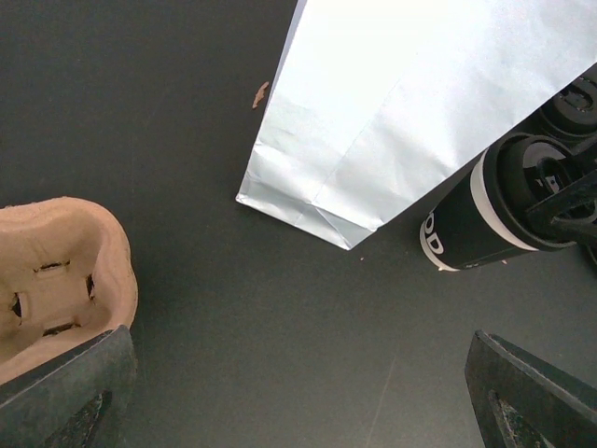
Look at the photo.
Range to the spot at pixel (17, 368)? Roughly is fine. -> It's 8 in away.
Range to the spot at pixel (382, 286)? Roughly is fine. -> It's 13 in away.
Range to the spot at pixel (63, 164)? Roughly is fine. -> It's 12 in away.
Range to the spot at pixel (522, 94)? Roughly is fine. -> It's 6 in away.
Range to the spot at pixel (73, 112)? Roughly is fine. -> It's 13 in away.
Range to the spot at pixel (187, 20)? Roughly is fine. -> It's 16 in away.
